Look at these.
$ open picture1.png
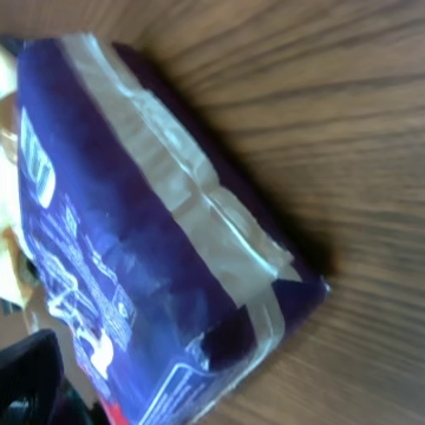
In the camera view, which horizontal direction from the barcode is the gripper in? Right
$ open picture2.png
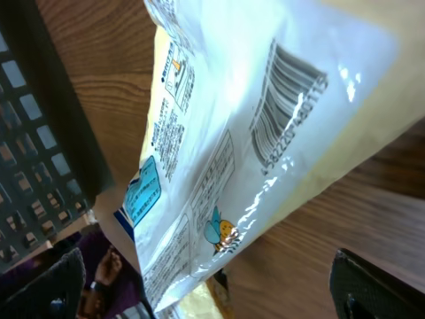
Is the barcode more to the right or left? Right
